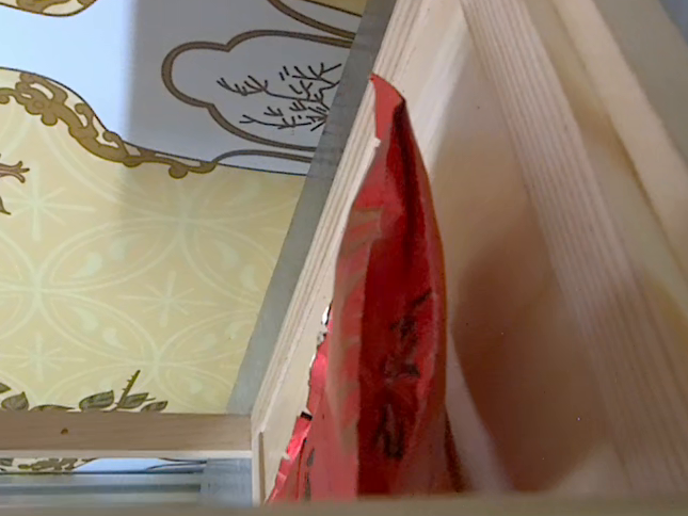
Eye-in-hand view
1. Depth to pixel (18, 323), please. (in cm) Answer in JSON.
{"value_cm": 57.4}
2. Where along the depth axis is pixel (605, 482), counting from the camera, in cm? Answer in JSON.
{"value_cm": 11.3}
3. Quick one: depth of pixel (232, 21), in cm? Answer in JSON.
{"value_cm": 37.9}
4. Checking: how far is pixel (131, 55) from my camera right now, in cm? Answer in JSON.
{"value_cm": 39.0}
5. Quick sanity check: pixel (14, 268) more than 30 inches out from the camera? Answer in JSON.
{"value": false}
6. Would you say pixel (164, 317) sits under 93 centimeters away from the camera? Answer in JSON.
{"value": true}
